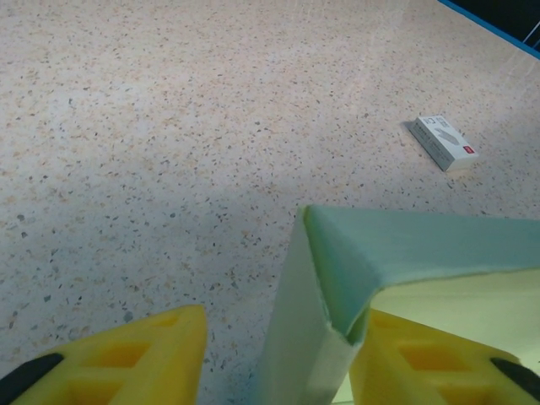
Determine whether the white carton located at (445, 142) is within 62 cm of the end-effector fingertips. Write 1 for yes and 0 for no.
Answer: 1
